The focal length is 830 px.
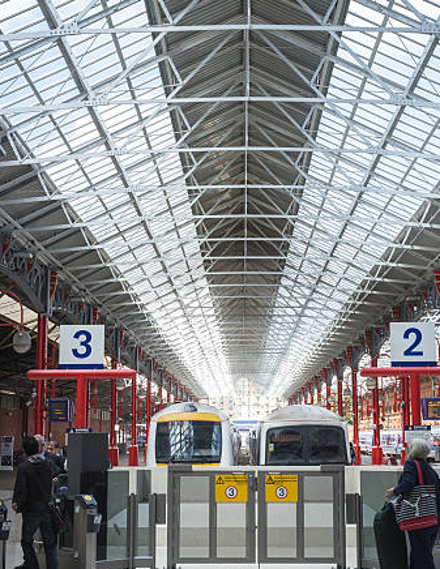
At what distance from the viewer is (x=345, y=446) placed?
2026 centimetres

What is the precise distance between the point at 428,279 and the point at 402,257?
6.99 feet

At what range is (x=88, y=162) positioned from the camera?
2690cm

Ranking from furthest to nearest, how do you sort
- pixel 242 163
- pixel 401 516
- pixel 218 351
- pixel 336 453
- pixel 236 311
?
1. pixel 218 351
2. pixel 236 311
3. pixel 242 163
4. pixel 336 453
5. pixel 401 516

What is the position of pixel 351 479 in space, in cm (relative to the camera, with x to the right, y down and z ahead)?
(193, 286, 1219)

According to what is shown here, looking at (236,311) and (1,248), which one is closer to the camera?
(1,248)

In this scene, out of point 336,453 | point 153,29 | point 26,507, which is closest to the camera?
point 26,507

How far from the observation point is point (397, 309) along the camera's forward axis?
4410 cm

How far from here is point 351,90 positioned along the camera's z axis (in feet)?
75.9

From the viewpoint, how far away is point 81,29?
1605cm

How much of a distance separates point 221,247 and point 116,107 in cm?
2330

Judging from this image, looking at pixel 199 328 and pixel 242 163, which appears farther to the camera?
pixel 199 328

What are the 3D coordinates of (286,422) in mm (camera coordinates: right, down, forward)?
(1626, 3361, 20313)

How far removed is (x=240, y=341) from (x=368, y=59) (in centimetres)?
5408

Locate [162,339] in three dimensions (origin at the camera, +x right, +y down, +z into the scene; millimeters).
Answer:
(-4327, 4187, 63062)

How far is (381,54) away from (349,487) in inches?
488

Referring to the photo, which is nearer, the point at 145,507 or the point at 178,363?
the point at 145,507

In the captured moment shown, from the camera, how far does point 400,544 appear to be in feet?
29.4

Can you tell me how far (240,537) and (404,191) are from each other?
53.6 feet

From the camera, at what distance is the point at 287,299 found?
5193 cm

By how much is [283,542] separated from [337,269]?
103 feet

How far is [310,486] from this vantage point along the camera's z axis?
1199 cm

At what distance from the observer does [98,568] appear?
11717 mm
